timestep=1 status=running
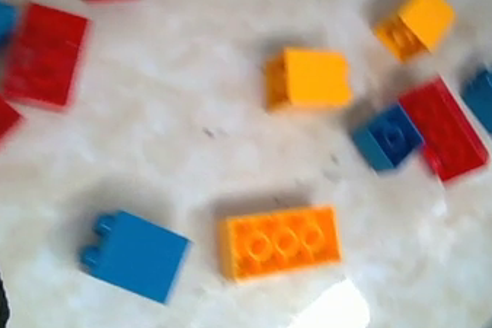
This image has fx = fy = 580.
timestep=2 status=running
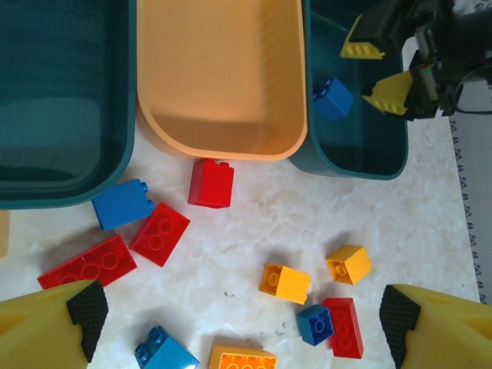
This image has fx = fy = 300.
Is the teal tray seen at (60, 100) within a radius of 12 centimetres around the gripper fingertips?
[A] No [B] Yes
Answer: A
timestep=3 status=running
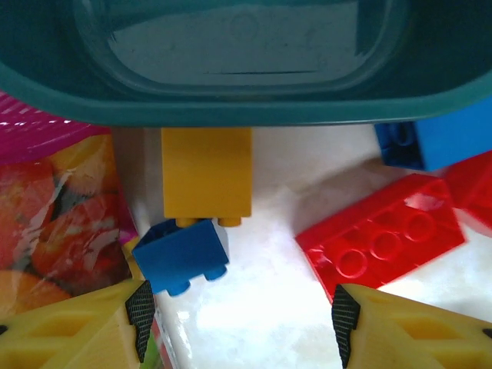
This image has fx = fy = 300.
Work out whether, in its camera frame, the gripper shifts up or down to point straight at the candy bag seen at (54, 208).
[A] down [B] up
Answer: B
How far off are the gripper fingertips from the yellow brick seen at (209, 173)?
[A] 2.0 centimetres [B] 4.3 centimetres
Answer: B
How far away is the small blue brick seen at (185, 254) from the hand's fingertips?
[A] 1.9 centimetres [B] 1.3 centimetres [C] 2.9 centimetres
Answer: C
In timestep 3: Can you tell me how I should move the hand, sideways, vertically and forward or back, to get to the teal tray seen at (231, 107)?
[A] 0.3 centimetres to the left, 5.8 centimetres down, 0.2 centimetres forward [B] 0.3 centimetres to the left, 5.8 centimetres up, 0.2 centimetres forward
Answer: B
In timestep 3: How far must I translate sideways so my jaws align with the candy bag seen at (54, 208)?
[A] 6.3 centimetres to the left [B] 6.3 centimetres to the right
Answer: A
